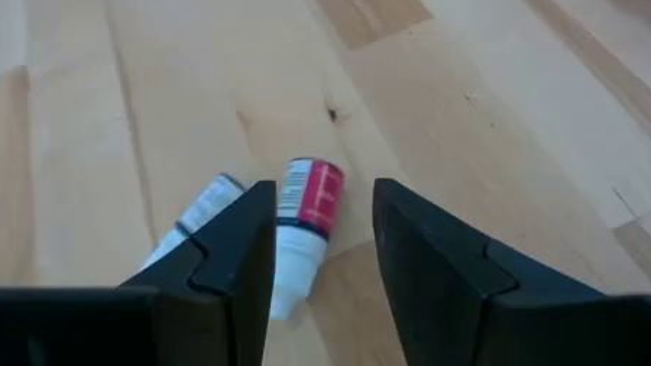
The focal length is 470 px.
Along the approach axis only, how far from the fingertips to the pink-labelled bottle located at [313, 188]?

31 millimeters.

